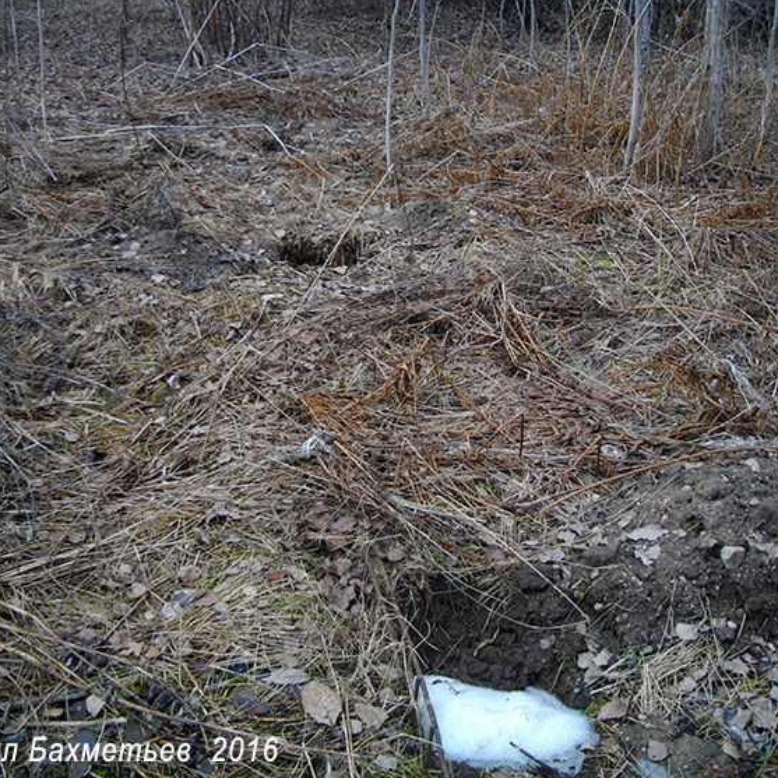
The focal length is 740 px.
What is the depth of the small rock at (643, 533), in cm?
228.5
